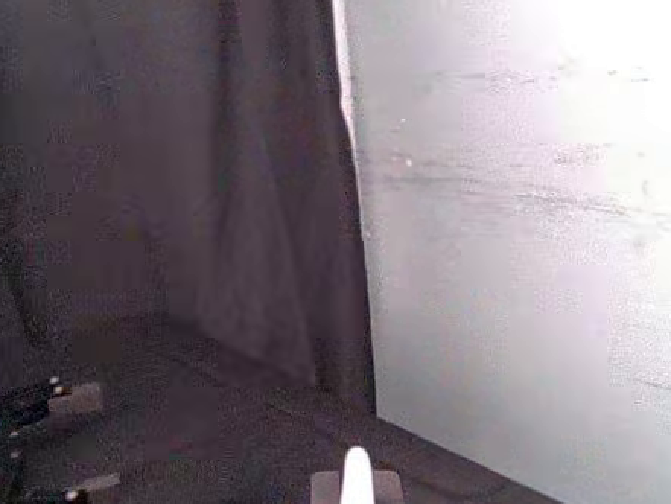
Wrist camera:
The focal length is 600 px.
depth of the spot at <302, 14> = 82.5cm
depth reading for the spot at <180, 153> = 84.0cm
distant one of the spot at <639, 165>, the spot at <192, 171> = the spot at <192, 171>
